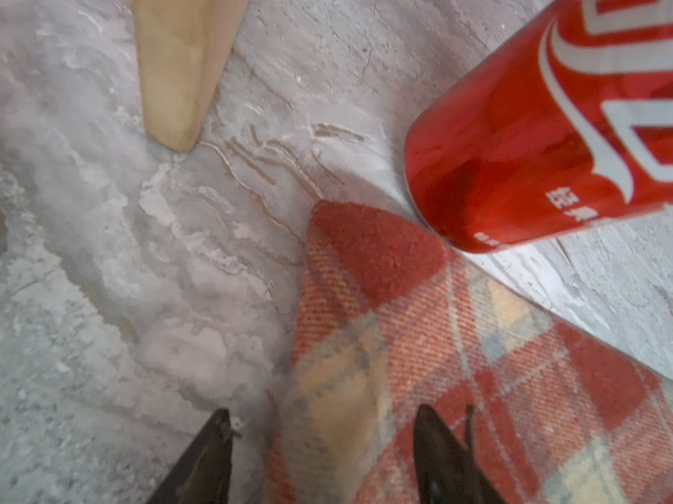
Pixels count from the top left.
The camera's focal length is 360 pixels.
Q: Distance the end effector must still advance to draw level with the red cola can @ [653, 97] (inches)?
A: Something like 0.6 in.
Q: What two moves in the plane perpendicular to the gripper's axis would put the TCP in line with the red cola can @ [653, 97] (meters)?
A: It's 0.069 m right and 0.076 m up in the gripper's frame.
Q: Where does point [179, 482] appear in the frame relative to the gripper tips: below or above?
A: In the frame, point [179, 482] is below the gripper tips.
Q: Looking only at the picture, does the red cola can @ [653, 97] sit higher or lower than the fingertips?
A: In the picture, the red cola can @ [653, 97] appears higher than the fingertips.
